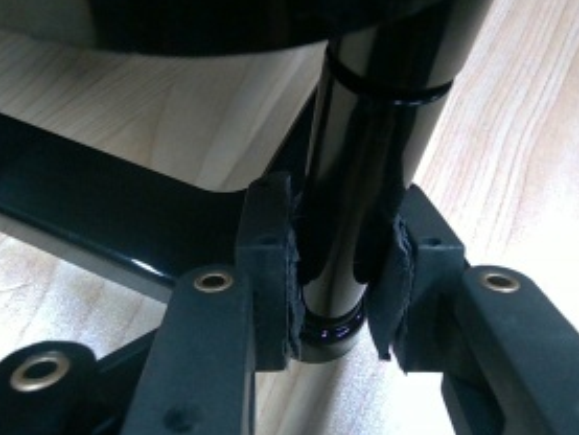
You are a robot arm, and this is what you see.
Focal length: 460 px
[INFO] more distant of the spot at (312, 180) / the spot at (86, 327): The spot at (86, 327).
[INFO] camera-to-spot at (180, 214) distance: 4.4 inches.
[INFO] farther from camera (the spot at (51, 128) vs the spot at (262, 427)): The spot at (51, 128).
[INFO] Euclidean the spot at (508, 182)–the spot at (86, 327): 5.2 inches.
[INFO] distance camera to the spot at (523, 107): 6.6 inches.
[INFO] depth at the spot at (508, 182): 5.8 inches.
[INFO] Euclidean the spot at (51, 128)–the spot at (312, 180): 4.3 inches.
